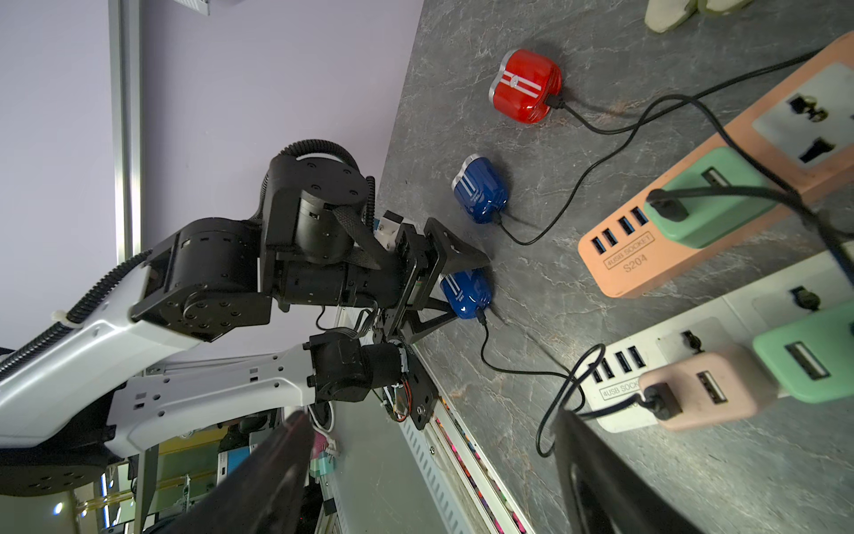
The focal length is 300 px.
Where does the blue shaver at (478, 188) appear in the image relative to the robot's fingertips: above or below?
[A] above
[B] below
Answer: [A] above
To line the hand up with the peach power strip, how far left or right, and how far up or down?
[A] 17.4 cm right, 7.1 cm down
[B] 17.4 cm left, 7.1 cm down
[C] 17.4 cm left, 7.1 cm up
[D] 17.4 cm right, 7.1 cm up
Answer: [D] 17.4 cm right, 7.1 cm up
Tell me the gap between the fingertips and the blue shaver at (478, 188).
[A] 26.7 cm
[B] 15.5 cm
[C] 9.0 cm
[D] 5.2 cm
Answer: [A] 26.7 cm
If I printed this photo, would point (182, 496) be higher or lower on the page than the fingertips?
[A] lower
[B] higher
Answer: [A] lower
